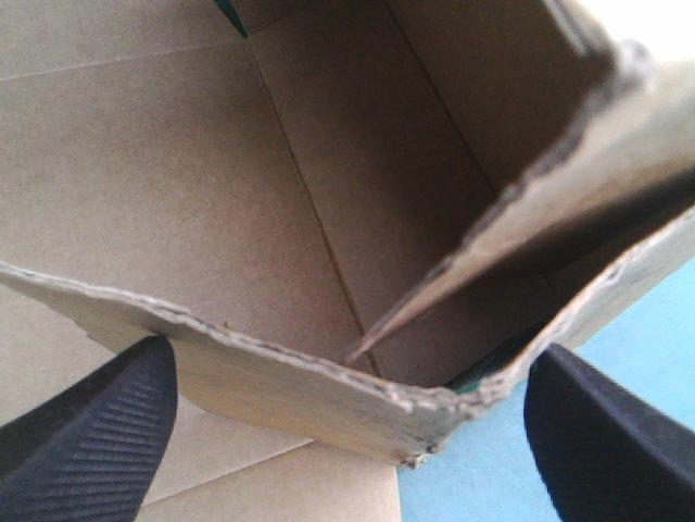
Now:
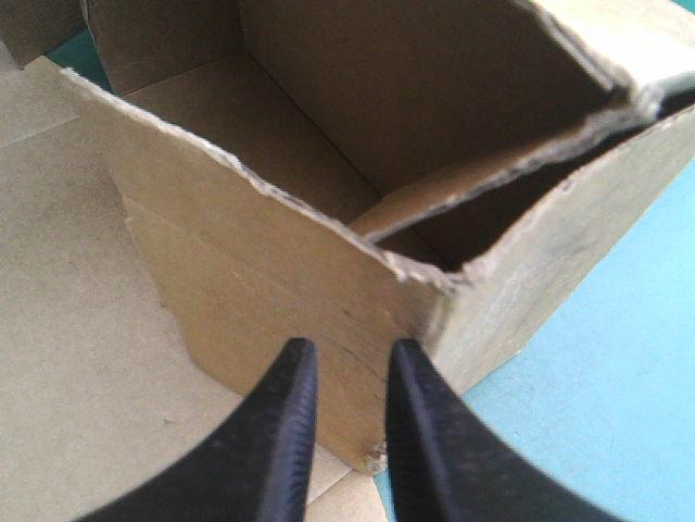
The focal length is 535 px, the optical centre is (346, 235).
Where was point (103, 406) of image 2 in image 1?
hidden
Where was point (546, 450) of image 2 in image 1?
hidden
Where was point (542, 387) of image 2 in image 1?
hidden
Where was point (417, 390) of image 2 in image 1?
on the gripper
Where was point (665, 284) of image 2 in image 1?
[683, 287]
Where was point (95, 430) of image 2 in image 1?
hidden
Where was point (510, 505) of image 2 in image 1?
on the gripper
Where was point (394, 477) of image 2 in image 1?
on the gripper
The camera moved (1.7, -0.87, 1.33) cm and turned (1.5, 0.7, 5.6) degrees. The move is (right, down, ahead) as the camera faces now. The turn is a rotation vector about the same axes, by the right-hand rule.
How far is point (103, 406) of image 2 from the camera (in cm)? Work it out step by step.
Same point in image 1: hidden, so can't triangulate
Estimated depth ≈ 25.2 cm
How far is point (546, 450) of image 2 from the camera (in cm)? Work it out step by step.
Same point in image 1: hidden, so can't triangulate
Estimated depth ≈ 26.3 cm
